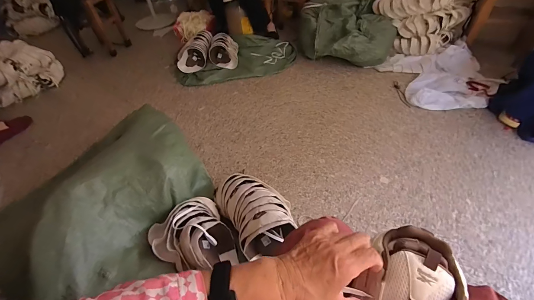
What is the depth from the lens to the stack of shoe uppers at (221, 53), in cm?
173.1
